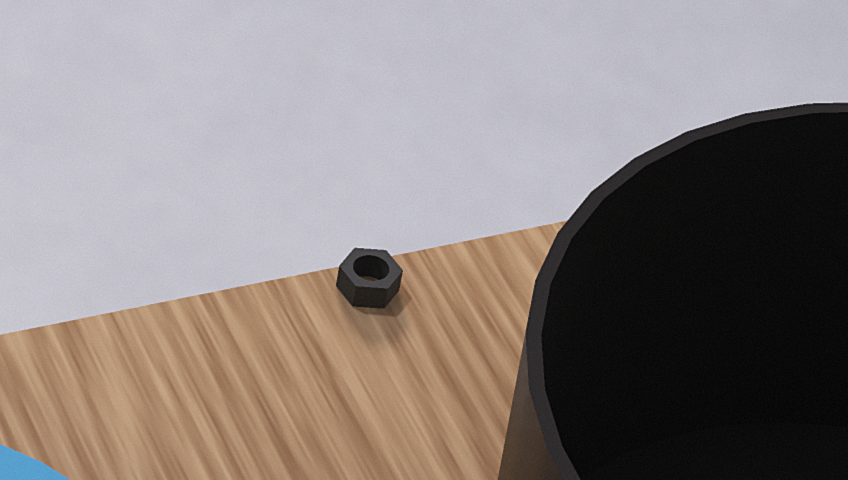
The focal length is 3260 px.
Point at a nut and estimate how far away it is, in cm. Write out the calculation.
Pixel: (373, 268)
Edges: (337, 275), (400, 280)
Apparent size = sqrt((400 - 337)^2 + (280 - 275)^2) = 63 px
Physical size ≈ 1.4 cm
Depth = focal length * physical size / apparent size = 3260 * 1.4 / 63 = 72.4 cm
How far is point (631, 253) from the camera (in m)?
0.668
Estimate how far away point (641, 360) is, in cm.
69.9
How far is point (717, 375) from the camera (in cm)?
71.7
